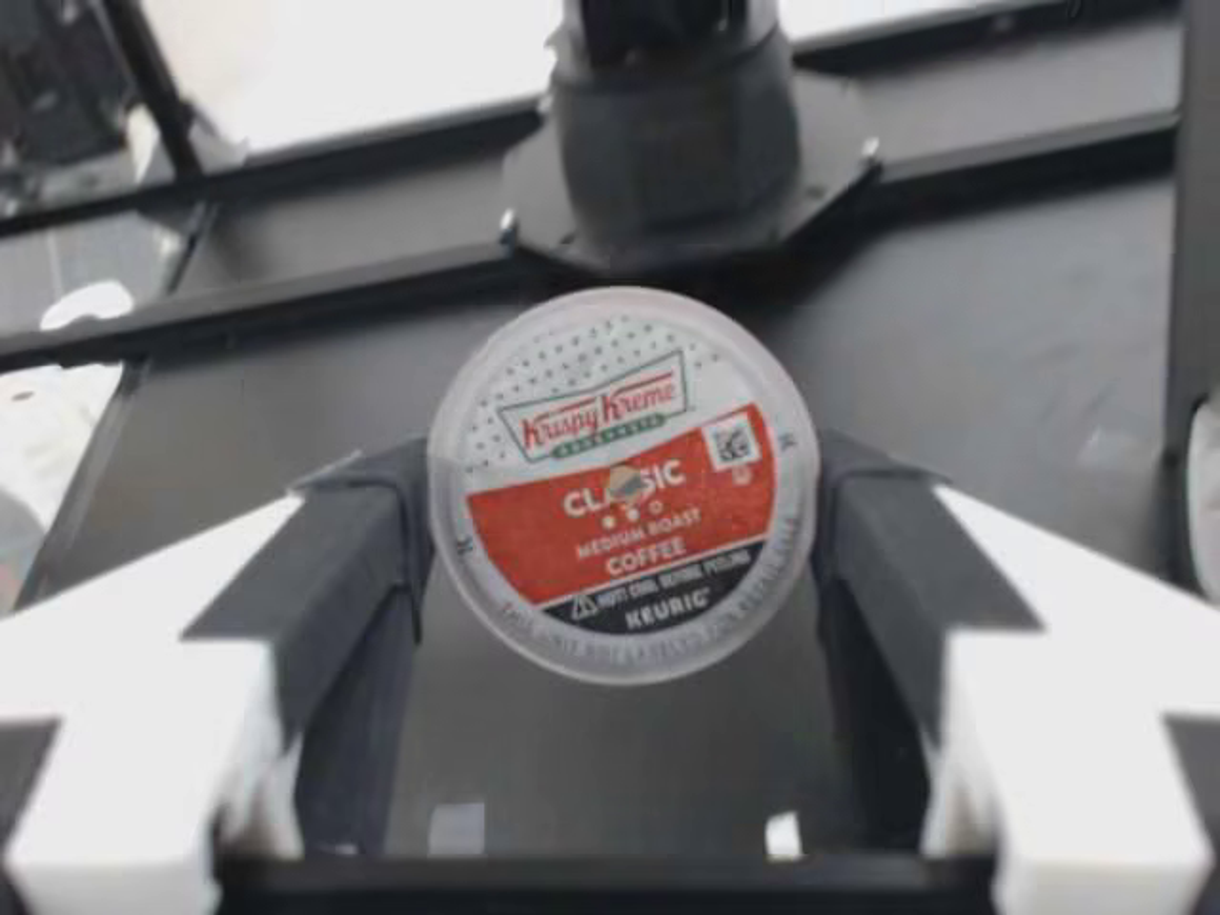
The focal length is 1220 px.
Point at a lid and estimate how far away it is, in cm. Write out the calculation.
Location: (624, 447)
Edges: (624, 288), (624, 683)
Size in pixels = 683 - 288 = 395 px
True size ~ 3.8 cm
Distance = focal length * true size / size in pixels = 1220 * 3.8 / 395 = 11.7 cm
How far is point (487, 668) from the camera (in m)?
0.452
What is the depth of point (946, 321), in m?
0.550
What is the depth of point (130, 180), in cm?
83.6
